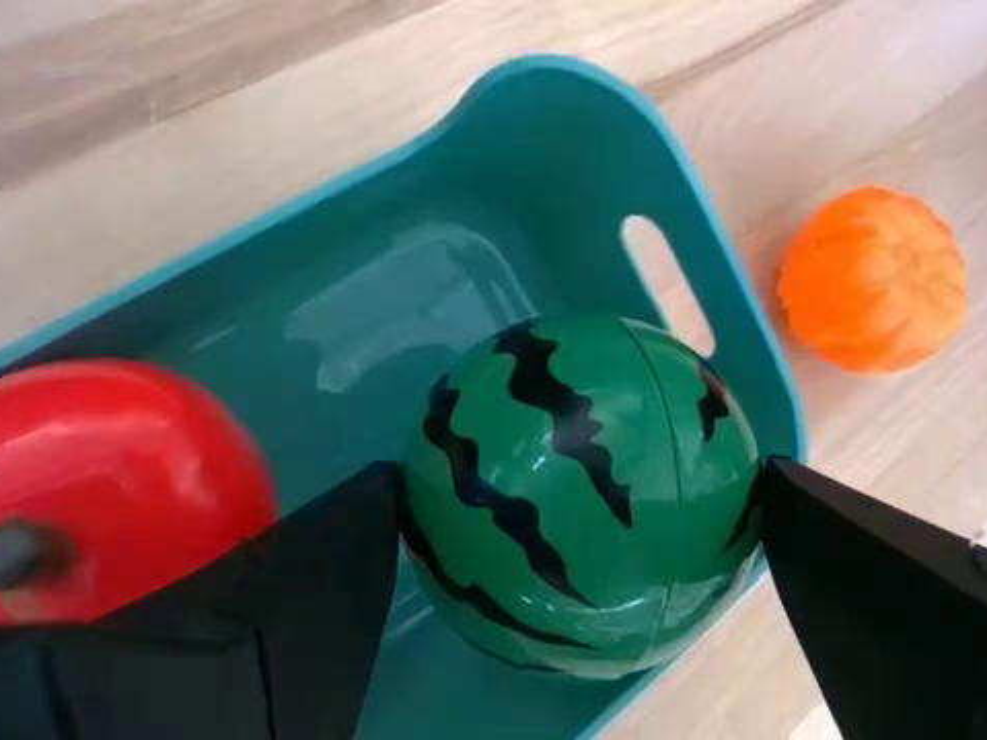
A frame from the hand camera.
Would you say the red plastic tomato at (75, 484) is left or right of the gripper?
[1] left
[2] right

[1]

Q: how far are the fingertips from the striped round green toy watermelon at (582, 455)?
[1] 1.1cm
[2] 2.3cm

[2]

